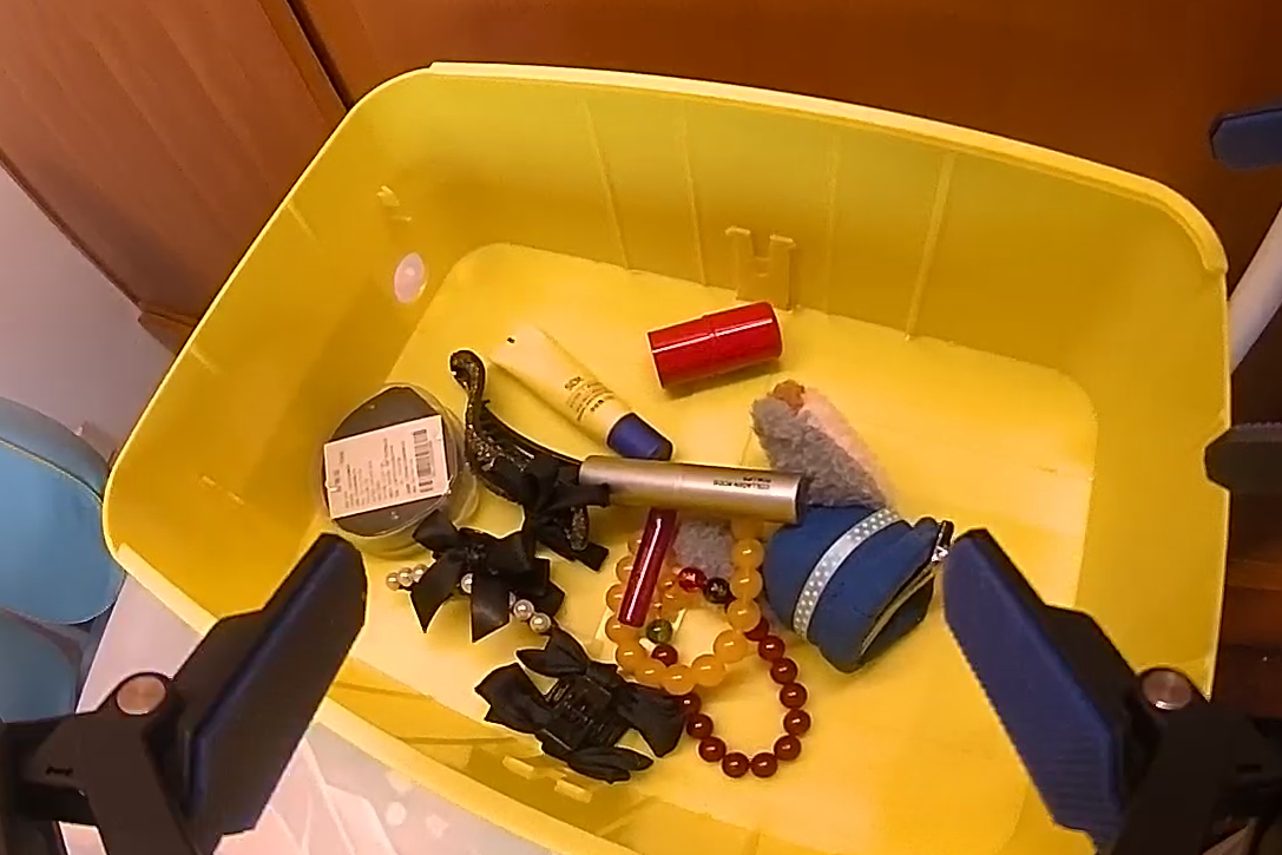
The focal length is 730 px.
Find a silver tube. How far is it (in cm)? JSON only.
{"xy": [688, 486], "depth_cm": 24.9}
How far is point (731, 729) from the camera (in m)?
0.235
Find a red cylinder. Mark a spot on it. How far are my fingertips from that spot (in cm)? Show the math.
Where the fingertips would meet: pixel (650, 530), depth ~ 13.1 cm
Red cylinder: pixel (740, 337), depth ~ 29.8 cm
Ahead = object depth - fingertip depth = 29.8 - 13.1 = 16.7 cm
Right of the fingertips ~ 3.7 cm
Down from the fingertips ~ -3.7 cm
Distance = sqrt(ahead**2 + right**2 + down**2) = sqrt(16.7**2 + 3.7**2 + (-3.7)**2) = 17.5 cm
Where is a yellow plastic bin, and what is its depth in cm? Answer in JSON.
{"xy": [1014, 316], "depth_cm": 27.6}
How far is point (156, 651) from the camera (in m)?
0.283
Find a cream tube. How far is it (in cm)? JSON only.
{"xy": [530, 353], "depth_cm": 32.6}
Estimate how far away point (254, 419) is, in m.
0.263
